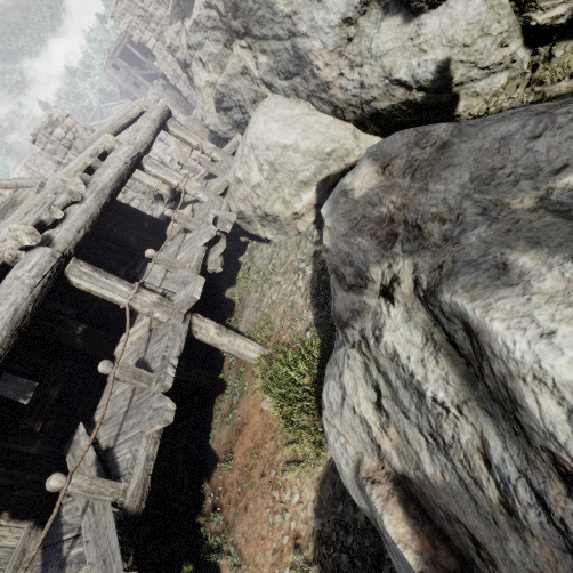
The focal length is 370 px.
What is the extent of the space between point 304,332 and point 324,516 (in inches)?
121

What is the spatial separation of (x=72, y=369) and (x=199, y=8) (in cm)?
950

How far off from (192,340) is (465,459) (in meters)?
8.59

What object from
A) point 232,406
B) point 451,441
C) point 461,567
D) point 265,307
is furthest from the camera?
point 265,307

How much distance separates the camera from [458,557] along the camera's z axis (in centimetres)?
216

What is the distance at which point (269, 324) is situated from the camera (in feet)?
25.9

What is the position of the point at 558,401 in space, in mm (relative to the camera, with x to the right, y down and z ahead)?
(907, 381, 1178)

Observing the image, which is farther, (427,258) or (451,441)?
(427,258)

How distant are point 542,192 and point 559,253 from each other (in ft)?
1.46

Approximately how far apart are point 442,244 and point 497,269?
0.56 m

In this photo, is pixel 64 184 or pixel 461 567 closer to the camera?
pixel 461 567

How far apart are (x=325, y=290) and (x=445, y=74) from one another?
13.7ft

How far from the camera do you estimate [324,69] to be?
23.9ft

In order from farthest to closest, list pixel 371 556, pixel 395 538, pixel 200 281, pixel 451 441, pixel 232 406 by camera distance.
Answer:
pixel 232 406, pixel 200 281, pixel 371 556, pixel 395 538, pixel 451 441

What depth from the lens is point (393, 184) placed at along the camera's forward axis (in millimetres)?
2796

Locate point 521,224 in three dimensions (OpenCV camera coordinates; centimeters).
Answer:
(113, -30, 169)

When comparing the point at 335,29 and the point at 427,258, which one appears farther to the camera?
the point at 335,29

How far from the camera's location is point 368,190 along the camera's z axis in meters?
3.07

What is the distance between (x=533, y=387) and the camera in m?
1.25

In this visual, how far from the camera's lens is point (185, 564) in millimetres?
6727

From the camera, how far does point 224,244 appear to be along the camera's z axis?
331 inches

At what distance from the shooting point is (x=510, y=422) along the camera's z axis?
148cm

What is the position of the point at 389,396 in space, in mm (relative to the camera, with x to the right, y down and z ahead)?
(738, 781, 2577)
